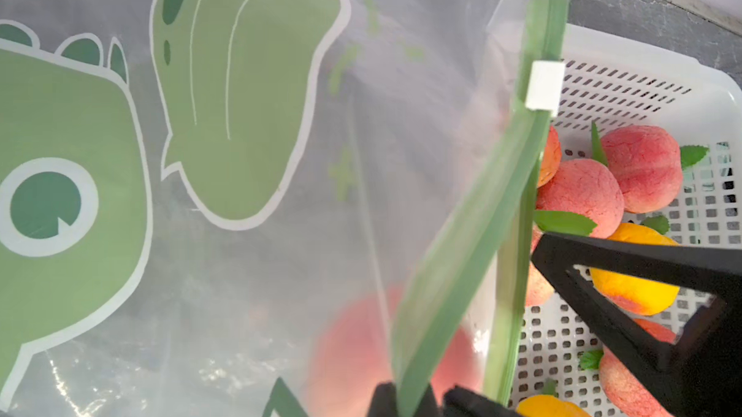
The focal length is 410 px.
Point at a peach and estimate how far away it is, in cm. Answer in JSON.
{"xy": [641, 152], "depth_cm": 33.6}
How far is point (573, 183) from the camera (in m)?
0.30
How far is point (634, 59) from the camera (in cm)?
30.1
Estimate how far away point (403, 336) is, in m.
0.08
